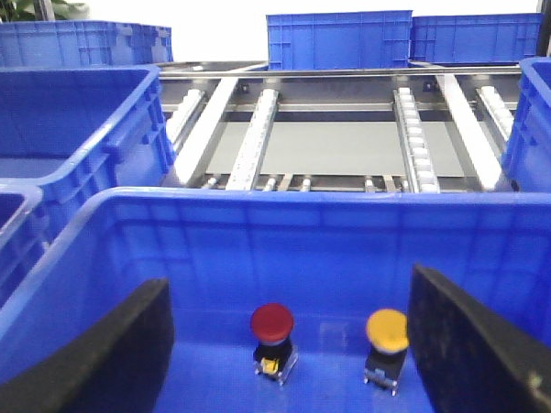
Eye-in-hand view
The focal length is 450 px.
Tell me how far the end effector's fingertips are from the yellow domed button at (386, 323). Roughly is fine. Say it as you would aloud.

thirty centimetres

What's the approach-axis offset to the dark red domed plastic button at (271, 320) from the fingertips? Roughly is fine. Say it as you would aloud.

twenty-three centimetres

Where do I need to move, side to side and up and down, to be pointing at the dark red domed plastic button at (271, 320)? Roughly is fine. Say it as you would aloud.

left one centimetre, then down eighteen centimetres

